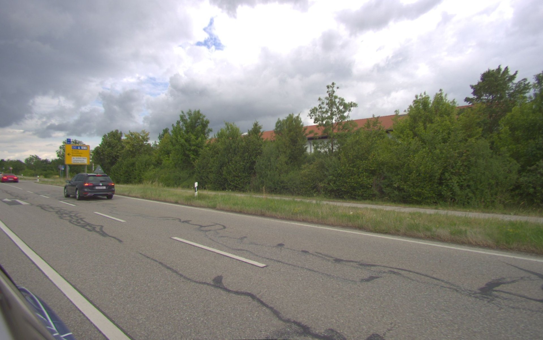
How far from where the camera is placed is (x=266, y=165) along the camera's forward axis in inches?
828

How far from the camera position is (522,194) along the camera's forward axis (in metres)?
13.5

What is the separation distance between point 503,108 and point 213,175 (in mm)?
21354

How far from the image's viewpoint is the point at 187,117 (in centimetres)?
3123

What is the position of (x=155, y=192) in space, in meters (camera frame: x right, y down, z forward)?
(-7.88, 1.58, 19.86)

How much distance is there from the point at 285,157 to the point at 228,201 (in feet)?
28.2

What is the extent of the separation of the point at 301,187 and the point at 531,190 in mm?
10875

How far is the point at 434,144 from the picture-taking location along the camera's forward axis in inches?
559

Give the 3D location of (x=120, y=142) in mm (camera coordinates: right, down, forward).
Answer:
(-23996, -4161, 46224)

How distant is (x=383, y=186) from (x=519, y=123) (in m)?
6.43

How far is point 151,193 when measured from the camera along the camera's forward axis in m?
19.4

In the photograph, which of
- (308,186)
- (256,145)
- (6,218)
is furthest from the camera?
(256,145)

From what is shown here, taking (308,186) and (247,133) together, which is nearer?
(308,186)

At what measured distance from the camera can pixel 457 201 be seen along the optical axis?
1326 centimetres

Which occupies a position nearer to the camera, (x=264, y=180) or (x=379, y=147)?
(x=379, y=147)

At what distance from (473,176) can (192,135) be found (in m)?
25.0

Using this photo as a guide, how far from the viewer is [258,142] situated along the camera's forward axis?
23581 millimetres

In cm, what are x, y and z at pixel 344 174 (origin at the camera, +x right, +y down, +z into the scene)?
(434, 27, 1577)

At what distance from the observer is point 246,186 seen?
22.4 meters

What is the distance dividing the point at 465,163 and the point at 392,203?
364 centimetres

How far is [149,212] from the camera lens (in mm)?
11231

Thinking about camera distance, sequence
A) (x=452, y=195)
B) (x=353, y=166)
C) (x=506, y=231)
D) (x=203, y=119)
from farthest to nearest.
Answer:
(x=203, y=119)
(x=353, y=166)
(x=452, y=195)
(x=506, y=231)

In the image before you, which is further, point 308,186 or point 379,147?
point 308,186
